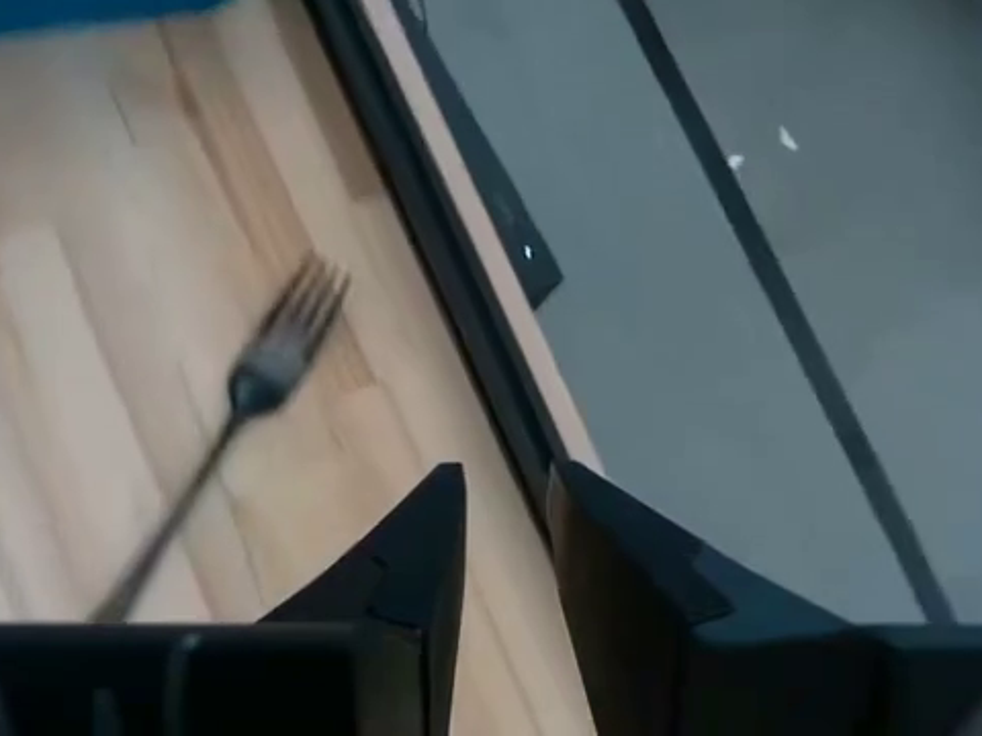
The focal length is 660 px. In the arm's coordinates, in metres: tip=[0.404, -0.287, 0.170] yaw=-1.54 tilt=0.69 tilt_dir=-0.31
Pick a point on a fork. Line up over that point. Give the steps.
Fork: at (273, 366)
Spot straight below the gripper: (364, 532)
Gap right in the picture ≈ -0.041 m
Gap up in the picture ≈ 0.063 m
Picture right, in the arm's axes = (cos(yaw), sin(yaw)) = (cos(-1.54), sin(-1.54)) = (0.031, -1.000)
Picture up, in the arm's axes = (-sin(yaw), cos(yaw)) = (1.000, 0.031)
Move = gap right · picture right + gap up · picture up = -0.041 · (0.031, -1.000) + 0.063 · (1.000, 0.031) = (0.062, 0.043) m
New position = tip + move = (0.404, -0.287) + (0.062, 0.043) = (0.466, -0.244) m
Distance to move = √(0.062² + 0.043²) = 0.075 m
Lined up already (within 0.02 m)? 0.075 ≥ 0.02, so no
